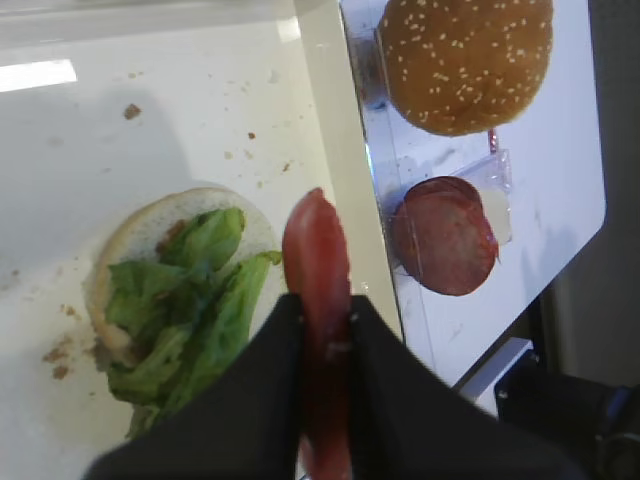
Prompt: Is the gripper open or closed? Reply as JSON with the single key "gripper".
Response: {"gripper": "closed"}

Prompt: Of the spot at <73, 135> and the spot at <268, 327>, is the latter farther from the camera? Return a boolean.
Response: false

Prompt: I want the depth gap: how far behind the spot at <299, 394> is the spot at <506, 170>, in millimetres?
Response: around 328mm

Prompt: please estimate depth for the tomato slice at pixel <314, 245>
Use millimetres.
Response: around 110mm

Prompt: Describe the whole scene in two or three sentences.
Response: A burger seems to be partway through being put together on a pale tray with scattered brown crumbs, with lettuce already on the bottom bun and a red slice held by the gripper. To the right of the tray, a sesame-topped bun and some round pinkish-red slices sit in clear holders on a white surface.

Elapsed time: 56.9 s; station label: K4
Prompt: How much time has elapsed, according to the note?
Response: The elapsed time is 56.9 s.

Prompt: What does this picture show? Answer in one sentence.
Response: A dark gripper holds a thin red slice over a pale tray, where a bun base topped with green lettuce is sitting.

